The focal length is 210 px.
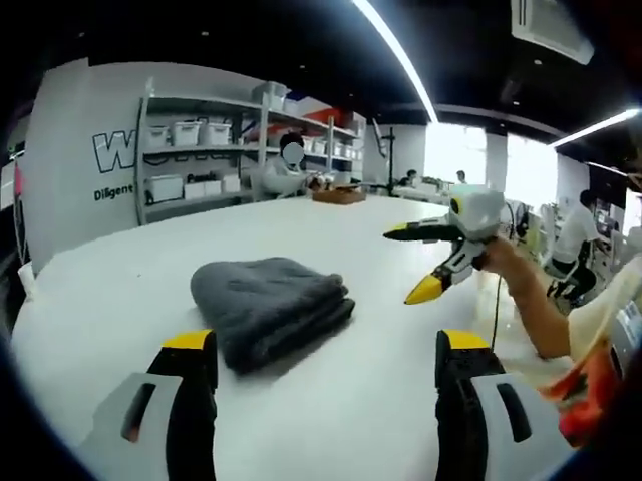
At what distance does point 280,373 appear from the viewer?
194 millimetres

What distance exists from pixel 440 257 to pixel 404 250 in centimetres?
10.7

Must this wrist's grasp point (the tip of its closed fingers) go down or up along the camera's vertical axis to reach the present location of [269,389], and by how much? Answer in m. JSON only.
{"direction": "down", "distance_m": 0.101}

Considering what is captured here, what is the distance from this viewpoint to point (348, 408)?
0.15m

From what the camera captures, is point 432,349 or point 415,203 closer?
point 432,349

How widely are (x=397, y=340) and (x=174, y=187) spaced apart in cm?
244.2

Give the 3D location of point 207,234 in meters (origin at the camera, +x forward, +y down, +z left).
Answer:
(0.640, -0.018, 0.397)

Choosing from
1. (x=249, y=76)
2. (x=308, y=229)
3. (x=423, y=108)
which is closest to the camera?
(x=308, y=229)

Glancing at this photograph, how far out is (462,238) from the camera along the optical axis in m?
0.26

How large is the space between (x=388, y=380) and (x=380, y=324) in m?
0.10

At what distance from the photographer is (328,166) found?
346.8cm

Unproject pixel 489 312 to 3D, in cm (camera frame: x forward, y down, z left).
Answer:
(27.6, 12.7, -29.0)

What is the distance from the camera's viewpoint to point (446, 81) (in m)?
2.62

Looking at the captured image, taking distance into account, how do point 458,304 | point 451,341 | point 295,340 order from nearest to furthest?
point 451,341 < point 295,340 < point 458,304

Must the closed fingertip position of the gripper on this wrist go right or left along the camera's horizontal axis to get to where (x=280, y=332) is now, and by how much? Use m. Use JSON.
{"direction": "left", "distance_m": 0.042}

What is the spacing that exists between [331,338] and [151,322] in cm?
27.4

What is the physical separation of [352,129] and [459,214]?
4.92m

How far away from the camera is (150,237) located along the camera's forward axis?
0.59 m

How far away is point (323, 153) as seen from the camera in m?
3.43

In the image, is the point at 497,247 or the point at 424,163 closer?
the point at 497,247

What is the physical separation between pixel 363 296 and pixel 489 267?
0.22 metres

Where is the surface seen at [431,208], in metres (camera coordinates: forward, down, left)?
(1.389, -0.226, -0.772)

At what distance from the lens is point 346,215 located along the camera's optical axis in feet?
3.18

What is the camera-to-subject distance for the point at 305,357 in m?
0.22

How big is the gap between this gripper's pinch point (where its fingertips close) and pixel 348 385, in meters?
0.12

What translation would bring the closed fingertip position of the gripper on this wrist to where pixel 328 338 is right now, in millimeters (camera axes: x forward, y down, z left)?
(130, 76, -7)

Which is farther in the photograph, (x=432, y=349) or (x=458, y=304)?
(x=458, y=304)
